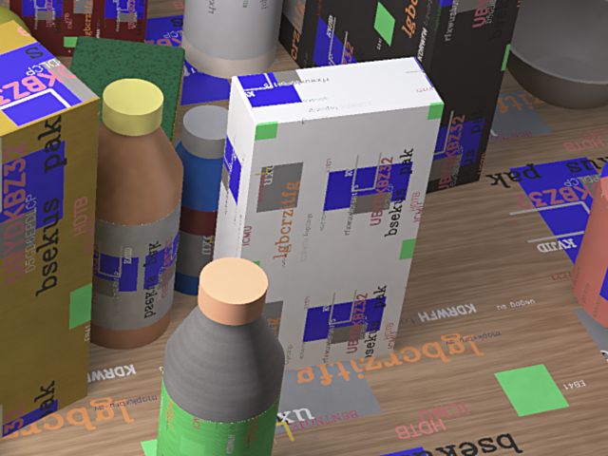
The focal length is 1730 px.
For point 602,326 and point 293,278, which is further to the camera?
point 602,326

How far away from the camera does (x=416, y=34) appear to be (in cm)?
100.1

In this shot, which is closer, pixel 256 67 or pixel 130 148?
pixel 130 148

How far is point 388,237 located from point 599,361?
0.532ft

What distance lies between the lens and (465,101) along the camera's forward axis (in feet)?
3.376

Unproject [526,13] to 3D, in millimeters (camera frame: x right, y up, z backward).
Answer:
(152, 146, -1181)

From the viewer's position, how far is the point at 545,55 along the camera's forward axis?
1189 millimetres

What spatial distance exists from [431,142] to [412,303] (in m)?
0.157

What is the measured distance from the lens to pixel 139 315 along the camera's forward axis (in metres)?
0.926

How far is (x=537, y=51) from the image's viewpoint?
3.894 feet

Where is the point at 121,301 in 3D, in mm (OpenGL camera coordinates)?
(-97, -39, -916)

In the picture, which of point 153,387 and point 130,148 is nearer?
point 130,148

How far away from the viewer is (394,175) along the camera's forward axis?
0.868 metres

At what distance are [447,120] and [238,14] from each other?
0.533 feet

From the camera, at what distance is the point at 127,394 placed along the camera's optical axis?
3.003ft

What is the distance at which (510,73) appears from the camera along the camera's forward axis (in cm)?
114.5

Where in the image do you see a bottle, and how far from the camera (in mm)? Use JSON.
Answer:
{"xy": [134, 218], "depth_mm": 879}

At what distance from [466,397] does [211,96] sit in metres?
0.292
